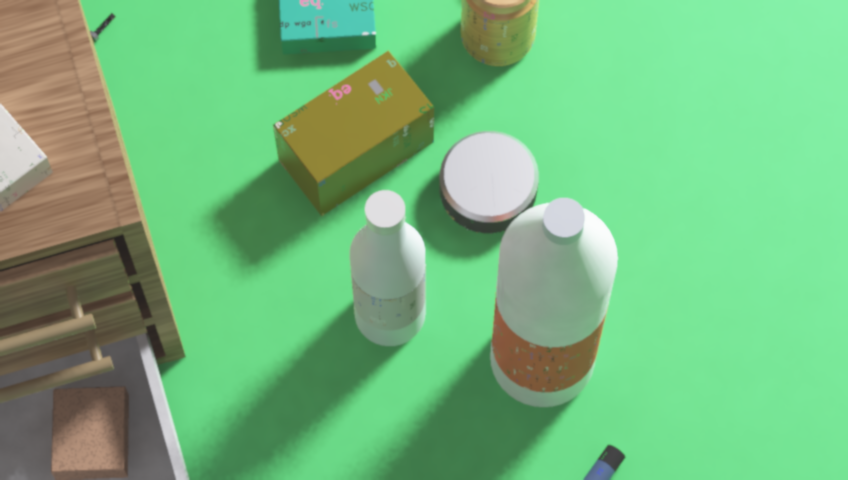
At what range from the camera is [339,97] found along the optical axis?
6.004 feet

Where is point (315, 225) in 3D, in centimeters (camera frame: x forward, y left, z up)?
(186.7, 9.4, 1.3)

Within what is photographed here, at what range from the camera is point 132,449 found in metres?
1.774

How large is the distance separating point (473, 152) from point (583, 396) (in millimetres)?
229

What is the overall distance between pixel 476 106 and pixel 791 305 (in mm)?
325

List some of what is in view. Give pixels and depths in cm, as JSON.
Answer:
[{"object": "bottle", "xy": [388, 273], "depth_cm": 168.4}]

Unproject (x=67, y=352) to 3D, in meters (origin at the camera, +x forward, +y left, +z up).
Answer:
(1.696, 0.280, -0.088)

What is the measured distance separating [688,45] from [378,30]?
27.7 cm

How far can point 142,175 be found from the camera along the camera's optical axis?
188.4 cm

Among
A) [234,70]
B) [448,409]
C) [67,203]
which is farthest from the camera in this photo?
[234,70]

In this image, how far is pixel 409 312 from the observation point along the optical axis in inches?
69.43

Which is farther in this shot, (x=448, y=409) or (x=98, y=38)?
(x=98, y=38)

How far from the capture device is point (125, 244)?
1.637 m

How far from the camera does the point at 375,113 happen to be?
5.986 ft

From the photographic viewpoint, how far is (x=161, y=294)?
1678 millimetres

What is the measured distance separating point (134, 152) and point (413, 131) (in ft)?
0.820

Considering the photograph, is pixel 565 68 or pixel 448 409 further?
pixel 565 68

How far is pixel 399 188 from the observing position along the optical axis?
1.879 metres
